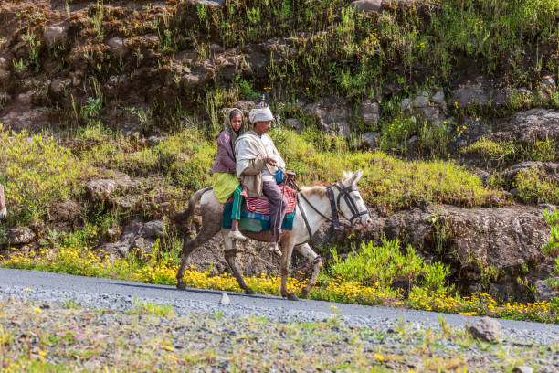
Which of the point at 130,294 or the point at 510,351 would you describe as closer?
the point at 510,351

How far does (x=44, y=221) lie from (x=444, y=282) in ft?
29.4

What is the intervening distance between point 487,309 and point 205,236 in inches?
192

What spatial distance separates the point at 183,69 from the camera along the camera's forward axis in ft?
52.1

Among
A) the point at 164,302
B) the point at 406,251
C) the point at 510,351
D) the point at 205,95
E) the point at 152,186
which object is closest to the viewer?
the point at 510,351

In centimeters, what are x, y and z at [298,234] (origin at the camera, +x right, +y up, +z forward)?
(32, -81, 869)

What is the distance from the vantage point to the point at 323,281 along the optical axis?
1002 centimetres

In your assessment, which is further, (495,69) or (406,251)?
(495,69)

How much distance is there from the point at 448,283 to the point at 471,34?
879 centimetres

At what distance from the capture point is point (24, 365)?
3.51m

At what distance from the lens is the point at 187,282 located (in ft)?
31.3

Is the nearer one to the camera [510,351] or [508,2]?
[510,351]

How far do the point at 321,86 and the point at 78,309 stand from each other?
11.6 metres

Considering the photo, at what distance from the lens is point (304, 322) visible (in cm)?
530

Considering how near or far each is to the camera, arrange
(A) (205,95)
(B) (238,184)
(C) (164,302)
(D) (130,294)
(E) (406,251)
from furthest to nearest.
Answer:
(A) (205,95) → (E) (406,251) → (B) (238,184) → (D) (130,294) → (C) (164,302)

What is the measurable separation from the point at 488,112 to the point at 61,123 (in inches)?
491

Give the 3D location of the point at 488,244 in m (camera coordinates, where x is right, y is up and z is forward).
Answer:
(4.18, -1.16, 10.34)

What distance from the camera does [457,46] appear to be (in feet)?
50.5

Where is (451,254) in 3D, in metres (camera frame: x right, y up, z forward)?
(3.45, -1.36, 10.34)

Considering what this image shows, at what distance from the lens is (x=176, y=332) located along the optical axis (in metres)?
4.55

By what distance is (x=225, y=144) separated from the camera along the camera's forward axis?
30.0 feet

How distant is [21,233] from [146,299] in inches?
274

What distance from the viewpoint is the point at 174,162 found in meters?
13.4
